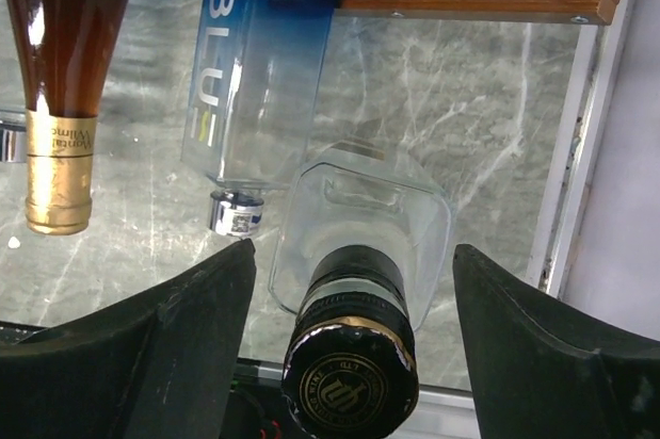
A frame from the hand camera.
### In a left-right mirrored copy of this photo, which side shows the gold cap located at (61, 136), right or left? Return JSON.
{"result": "right"}

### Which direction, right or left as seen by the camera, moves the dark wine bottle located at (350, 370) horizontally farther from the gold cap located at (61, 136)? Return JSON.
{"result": "right"}

